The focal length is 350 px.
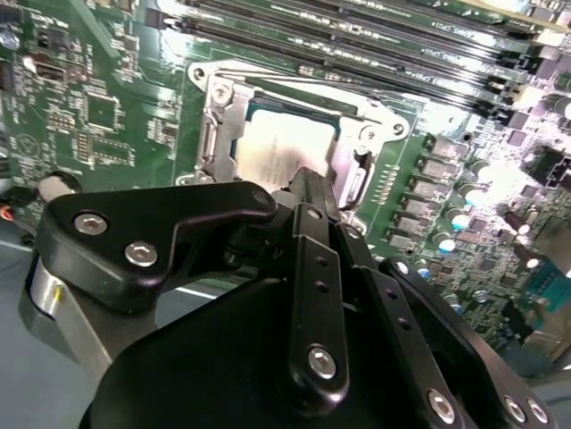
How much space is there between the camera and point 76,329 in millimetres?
71

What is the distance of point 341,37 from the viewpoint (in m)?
0.146

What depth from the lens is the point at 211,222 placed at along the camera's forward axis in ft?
0.318

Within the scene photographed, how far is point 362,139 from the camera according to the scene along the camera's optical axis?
0.162 m

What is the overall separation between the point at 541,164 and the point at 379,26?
10.1 cm

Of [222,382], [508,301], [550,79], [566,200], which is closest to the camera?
[222,382]

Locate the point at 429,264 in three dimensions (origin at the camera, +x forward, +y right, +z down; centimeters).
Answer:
(19.6, 8.1, 2.9)

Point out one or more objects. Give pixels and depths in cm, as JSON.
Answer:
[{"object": "cpu", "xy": [277, 147], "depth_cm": 16.5}]

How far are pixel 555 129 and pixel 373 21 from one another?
0.097m

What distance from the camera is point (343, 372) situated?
0.065m

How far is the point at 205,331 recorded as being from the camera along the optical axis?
6.9 cm

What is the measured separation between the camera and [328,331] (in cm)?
7.2

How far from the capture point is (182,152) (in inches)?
7.04

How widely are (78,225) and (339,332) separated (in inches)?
2.28

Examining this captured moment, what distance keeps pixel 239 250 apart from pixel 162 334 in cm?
4.9

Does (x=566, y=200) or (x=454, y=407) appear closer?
(x=454, y=407)

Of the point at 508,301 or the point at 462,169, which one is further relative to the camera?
the point at 508,301

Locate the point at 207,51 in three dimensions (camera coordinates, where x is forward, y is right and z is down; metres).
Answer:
(0.156, -0.034, -0.071)
